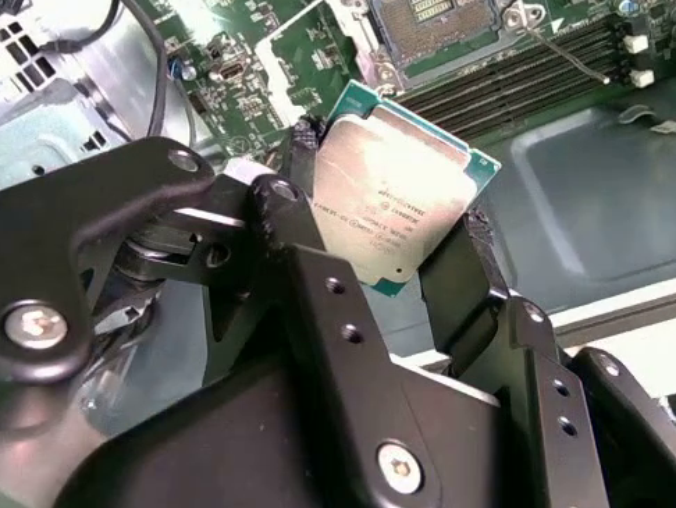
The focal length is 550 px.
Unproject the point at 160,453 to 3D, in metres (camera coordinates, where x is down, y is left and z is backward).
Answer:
(0.021, 0.019, -0.059)

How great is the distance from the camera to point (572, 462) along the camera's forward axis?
0.079 meters

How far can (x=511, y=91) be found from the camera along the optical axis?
0.987ft

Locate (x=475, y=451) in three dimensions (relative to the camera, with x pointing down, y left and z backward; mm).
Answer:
(28, -20, -80)

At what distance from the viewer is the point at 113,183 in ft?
0.297

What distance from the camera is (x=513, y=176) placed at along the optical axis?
0.295 metres

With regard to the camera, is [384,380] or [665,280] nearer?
[384,380]

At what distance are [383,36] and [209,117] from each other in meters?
0.111

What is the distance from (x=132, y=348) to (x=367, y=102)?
0.800 feet

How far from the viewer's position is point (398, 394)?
7.3cm

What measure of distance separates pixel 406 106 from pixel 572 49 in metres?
0.092

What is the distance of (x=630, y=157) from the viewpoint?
0.269m

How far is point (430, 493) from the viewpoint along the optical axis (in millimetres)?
63

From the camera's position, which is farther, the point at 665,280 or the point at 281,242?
the point at 665,280

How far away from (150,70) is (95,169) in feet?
0.829

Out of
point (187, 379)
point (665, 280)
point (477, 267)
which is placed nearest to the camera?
point (477, 267)

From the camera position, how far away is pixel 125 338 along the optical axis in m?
0.321
